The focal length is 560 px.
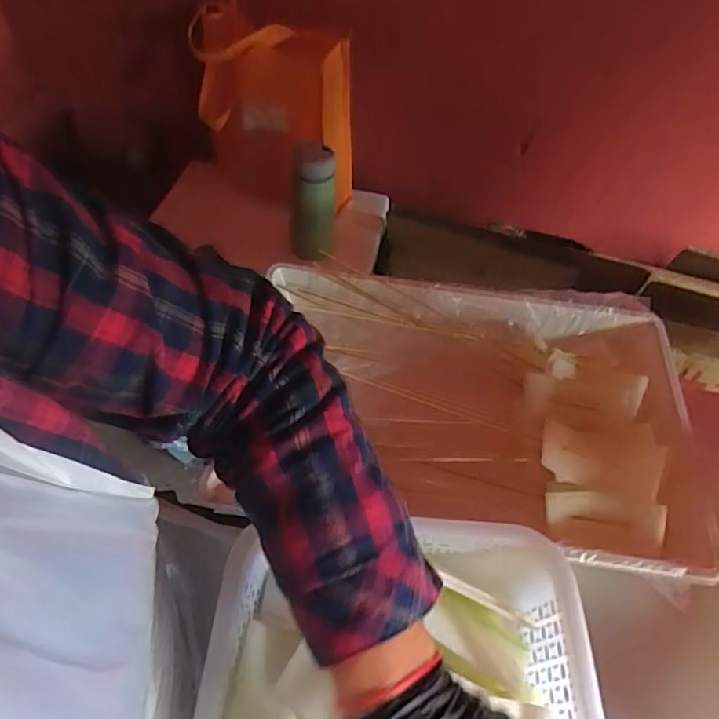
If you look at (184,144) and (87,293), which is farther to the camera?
(184,144)

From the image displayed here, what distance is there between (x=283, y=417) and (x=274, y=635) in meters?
0.184

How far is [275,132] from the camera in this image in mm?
805

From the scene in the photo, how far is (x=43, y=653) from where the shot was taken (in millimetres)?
197

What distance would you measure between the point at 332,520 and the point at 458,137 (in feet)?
2.845

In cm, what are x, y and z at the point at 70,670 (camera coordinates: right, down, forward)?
(-10.6, 11.4, 20.6)

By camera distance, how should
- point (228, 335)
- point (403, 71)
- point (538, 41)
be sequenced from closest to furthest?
1. point (228, 335)
2. point (538, 41)
3. point (403, 71)

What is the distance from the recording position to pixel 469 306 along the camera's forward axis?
0.565 m

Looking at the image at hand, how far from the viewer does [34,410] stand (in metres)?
0.215

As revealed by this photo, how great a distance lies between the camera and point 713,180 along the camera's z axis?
0.879 metres

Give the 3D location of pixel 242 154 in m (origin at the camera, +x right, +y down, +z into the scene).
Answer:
(-0.189, -0.333, 0.915)

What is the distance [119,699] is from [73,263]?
0.176 metres

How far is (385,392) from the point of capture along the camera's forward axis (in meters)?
0.502

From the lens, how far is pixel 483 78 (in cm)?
79.2

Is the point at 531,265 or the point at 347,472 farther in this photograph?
the point at 531,265

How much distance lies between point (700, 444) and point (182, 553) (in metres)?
0.457

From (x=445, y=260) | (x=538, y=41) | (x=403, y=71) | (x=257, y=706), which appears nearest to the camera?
(x=257, y=706)

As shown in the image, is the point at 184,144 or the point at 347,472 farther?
the point at 184,144

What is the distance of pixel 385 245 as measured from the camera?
964 mm

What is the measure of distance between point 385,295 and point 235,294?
0.280 meters

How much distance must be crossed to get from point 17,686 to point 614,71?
0.811m

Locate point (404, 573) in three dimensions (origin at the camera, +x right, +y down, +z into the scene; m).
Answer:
(0.023, 0.109, 0.286)

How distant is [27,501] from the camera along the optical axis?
0.197 m
